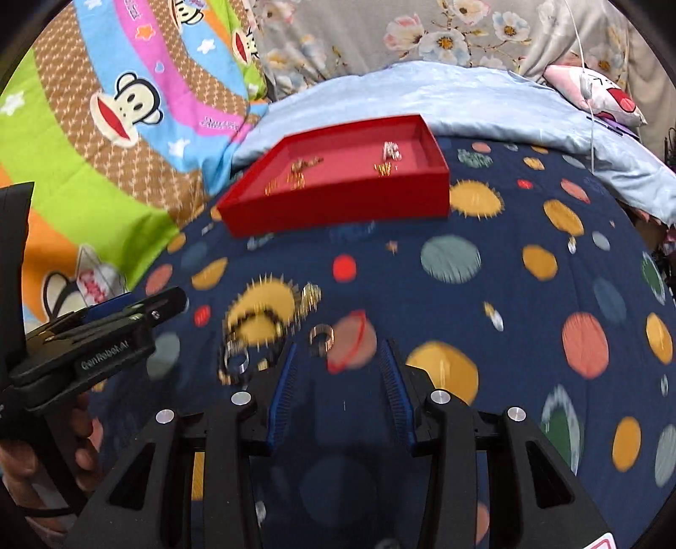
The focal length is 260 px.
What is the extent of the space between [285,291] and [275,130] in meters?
0.457

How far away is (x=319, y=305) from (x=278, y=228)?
0.382 feet

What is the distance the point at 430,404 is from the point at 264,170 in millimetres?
374

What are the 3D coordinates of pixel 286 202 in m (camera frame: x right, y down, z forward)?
(-0.051, -0.080, 0.242)

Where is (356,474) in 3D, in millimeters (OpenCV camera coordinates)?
(9, 104, 115)

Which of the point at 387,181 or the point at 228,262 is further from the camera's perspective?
the point at 228,262

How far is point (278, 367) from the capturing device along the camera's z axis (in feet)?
0.322

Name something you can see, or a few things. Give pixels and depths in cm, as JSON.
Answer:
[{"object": "shallow red tray", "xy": [338, 202], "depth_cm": 23.5}, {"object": "navy planet-print bedsheet", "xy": [486, 295], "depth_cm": 16.7}]

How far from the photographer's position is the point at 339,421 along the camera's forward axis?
138mm

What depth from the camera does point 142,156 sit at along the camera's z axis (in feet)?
1.193

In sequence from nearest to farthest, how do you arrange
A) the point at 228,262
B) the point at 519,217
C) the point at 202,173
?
the point at 519,217 < the point at 228,262 < the point at 202,173

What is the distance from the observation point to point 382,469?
0.114 metres

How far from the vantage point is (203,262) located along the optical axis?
0.283 metres

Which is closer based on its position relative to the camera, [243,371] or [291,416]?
[291,416]

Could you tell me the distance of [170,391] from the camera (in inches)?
6.82

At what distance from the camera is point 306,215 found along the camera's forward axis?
9.96 inches

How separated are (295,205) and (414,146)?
0.247 m

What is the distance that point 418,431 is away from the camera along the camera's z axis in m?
0.067
